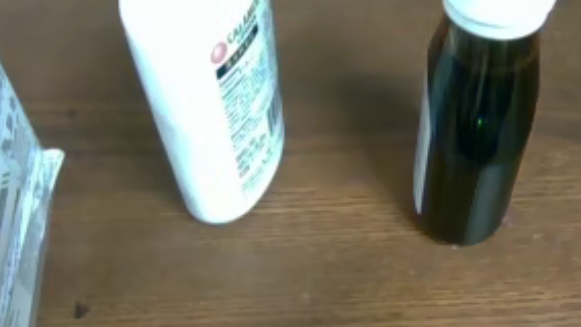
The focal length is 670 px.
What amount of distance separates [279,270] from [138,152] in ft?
0.257

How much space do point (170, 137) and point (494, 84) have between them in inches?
3.88

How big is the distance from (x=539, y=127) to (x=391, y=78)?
0.218 feet

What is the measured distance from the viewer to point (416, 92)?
0.919 feet

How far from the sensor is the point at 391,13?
0.313 m

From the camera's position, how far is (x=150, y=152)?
0.271 metres

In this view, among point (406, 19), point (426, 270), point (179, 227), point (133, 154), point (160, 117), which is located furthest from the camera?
point (406, 19)

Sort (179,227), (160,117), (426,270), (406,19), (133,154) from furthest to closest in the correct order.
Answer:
(406,19)
(133,154)
(179,227)
(426,270)
(160,117)

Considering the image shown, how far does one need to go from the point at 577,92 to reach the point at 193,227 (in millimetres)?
170

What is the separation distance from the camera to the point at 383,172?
256 mm

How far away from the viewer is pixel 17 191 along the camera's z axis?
0.722 ft

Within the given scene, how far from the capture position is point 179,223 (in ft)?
0.817

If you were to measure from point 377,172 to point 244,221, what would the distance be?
0.176 ft

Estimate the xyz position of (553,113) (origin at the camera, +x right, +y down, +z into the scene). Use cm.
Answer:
(11.1, -2.1, 26.8)

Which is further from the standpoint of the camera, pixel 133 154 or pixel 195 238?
pixel 133 154

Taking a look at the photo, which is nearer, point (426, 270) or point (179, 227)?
point (426, 270)

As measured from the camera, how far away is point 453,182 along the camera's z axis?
204 mm

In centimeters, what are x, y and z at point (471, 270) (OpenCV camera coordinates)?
(6.4, 3.8, 22.7)

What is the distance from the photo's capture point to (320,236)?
0.789ft

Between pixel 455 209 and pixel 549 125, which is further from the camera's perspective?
pixel 549 125

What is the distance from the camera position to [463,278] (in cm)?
22.5

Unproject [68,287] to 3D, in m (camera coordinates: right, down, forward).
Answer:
(-0.073, 0.041, 0.237)

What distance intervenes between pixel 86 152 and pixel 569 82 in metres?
0.202
